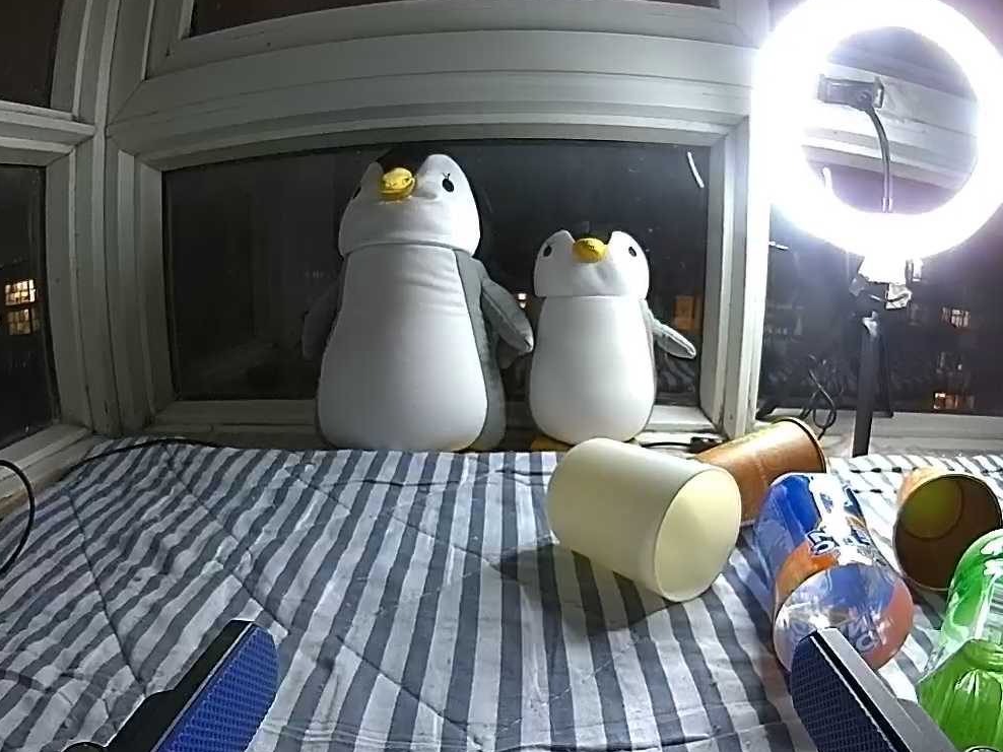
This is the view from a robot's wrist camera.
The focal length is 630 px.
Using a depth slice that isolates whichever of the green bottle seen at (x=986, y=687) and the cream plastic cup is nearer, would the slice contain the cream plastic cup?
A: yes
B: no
B
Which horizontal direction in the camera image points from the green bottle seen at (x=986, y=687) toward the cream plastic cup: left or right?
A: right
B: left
B
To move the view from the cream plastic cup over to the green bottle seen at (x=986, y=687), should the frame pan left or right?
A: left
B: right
B
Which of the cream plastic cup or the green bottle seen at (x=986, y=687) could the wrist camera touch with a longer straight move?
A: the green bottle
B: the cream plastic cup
B
